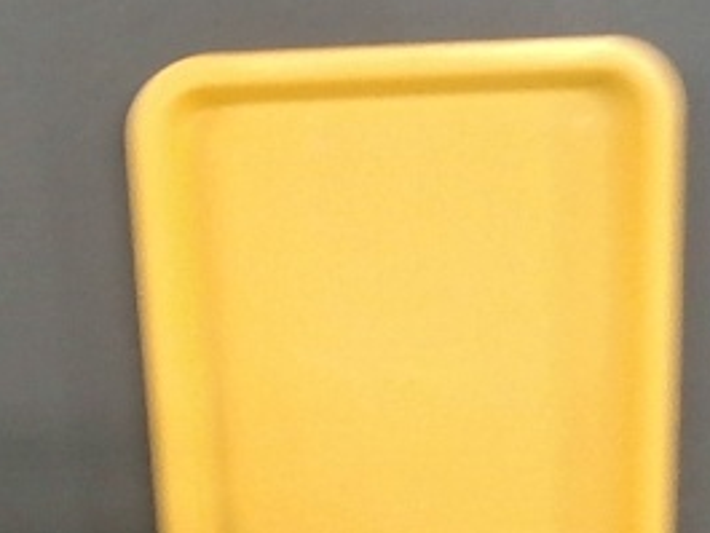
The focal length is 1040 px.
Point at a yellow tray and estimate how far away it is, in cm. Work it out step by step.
Position in the image: (408, 250)
Endpoints: (149, 374), (677, 351)
Apparent size = sqrt((677 - 149)^2 + (374 - 351)^2) = 529 px
Physical size: about 27.0 cm
Depth = focal length * physical size / apparent size = 1040 * 27.0 / 529 = 53.1 cm
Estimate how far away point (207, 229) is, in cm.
54.3
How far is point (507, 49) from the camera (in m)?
0.501
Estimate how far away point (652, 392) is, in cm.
53.2
